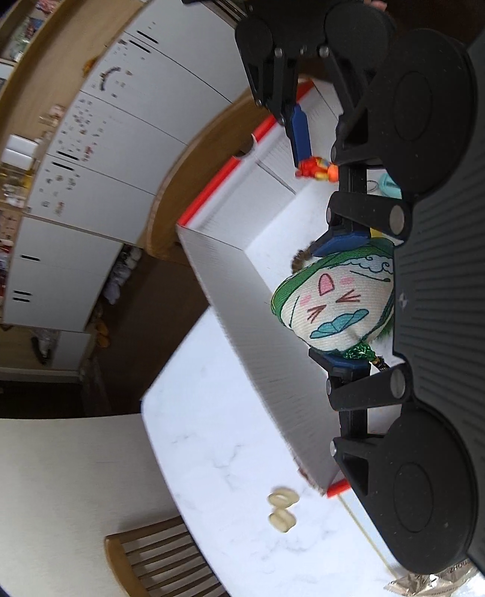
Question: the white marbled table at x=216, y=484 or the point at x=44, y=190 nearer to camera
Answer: the white marbled table at x=216, y=484

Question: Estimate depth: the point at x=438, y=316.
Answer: 4.7 cm

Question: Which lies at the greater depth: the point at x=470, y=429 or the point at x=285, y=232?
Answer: the point at x=285, y=232

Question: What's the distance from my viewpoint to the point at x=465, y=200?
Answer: 3.7 cm

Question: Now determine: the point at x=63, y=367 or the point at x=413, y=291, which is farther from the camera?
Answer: the point at x=63, y=367

